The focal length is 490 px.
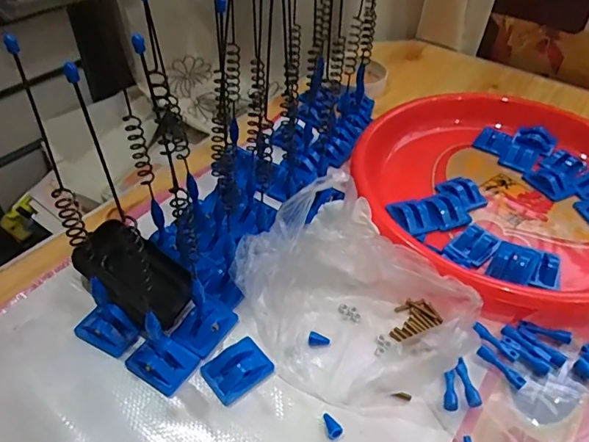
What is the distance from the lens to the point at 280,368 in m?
0.352

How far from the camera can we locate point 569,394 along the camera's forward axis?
0.344 meters

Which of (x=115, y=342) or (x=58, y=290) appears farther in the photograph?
(x=58, y=290)

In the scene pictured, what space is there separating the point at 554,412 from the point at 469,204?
0.670 ft

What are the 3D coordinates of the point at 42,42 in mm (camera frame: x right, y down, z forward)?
(-550, -390, 1061)

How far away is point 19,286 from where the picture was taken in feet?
1.329

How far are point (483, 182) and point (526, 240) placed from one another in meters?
0.084

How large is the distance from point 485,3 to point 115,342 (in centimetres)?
67.9

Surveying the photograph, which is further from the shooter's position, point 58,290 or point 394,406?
point 58,290

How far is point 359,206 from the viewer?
1.380 feet

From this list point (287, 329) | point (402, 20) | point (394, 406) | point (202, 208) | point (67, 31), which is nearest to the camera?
point (394, 406)

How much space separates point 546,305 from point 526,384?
0.075 meters

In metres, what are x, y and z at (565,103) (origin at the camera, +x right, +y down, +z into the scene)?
(0.364, -0.159, 0.654)

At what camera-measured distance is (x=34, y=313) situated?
0.386m

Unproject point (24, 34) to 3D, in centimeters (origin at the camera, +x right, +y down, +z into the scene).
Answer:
(-56.0, -38.8, 100.9)

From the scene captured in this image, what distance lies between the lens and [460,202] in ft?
1.554

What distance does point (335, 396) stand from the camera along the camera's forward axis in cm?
34.2

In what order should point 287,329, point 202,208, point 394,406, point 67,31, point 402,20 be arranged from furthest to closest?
point 67,31 → point 402,20 → point 202,208 → point 287,329 → point 394,406

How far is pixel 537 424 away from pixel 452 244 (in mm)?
163

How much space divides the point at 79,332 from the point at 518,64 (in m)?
0.705

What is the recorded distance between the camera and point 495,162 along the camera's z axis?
1.776 ft

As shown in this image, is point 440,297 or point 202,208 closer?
point 440,297

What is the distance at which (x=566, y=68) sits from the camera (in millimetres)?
704
